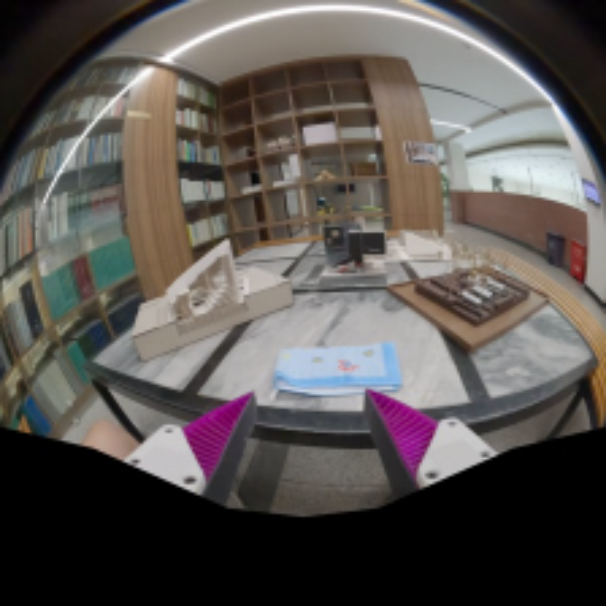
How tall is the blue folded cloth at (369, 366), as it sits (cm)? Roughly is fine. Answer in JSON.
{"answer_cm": 2}
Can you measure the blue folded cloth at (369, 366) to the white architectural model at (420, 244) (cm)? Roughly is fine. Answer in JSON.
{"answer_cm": 108}
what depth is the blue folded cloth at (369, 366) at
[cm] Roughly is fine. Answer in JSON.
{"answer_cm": 45}
